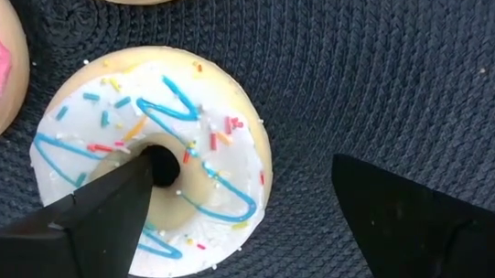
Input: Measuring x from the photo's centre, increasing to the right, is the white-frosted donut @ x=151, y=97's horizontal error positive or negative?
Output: Negative.
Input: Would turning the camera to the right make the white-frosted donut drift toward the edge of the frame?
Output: Yes.
